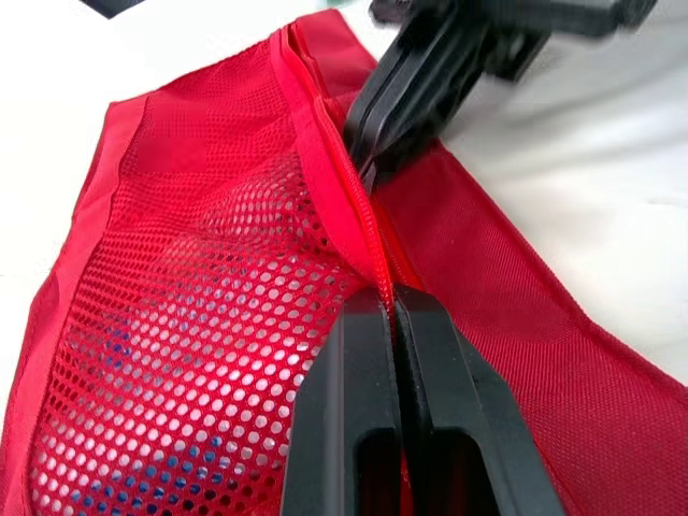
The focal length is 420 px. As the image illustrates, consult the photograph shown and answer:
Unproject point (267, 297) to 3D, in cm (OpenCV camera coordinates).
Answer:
(-2.1, 1.0, 11.4)

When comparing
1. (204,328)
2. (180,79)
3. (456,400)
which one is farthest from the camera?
(180,79)

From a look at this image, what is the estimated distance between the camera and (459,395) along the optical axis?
0.061 meters

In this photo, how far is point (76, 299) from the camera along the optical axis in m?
0.149

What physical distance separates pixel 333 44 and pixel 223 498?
0.661 feet

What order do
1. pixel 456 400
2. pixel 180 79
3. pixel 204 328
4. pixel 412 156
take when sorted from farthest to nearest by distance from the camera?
pixel 180 79 → pixel 412 156 → pixel 204 328 → pixel 456 400

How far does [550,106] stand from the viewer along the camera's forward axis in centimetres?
15.9

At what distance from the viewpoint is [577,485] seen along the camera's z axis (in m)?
0.091

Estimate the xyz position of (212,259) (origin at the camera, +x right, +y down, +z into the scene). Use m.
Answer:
(-0.041, 0.000, 0.130)

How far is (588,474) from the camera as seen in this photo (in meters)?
0.091

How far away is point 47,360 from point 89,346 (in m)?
0.019

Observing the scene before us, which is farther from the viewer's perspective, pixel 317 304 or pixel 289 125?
pixel 289 125

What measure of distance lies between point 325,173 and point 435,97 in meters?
0.045

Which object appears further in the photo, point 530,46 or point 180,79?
point 180,79

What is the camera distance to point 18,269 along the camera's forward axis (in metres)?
0.223

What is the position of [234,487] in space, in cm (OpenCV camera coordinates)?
(-2.5, 5.2, 9.5)

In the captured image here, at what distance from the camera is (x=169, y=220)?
0.160 metres

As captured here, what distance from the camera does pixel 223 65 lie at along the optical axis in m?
0.229

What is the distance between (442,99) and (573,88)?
0.188 ft

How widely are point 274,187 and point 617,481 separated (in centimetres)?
11.6

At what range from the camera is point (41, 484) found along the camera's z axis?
11.1 centimetres

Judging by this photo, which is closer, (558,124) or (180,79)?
(558,124)

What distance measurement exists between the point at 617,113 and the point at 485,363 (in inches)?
5.03
